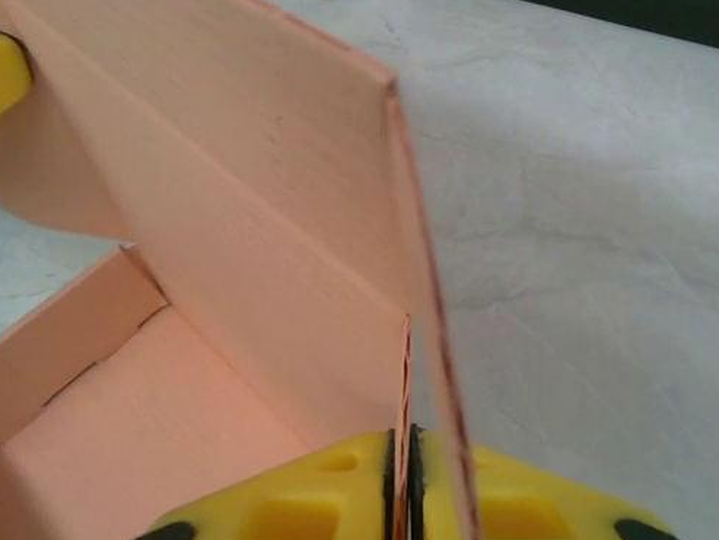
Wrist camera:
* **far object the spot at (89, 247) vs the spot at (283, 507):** the spot at (89, 247)
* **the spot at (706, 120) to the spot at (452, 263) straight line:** 13.6 centimetres
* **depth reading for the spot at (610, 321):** 21.1 centimetres
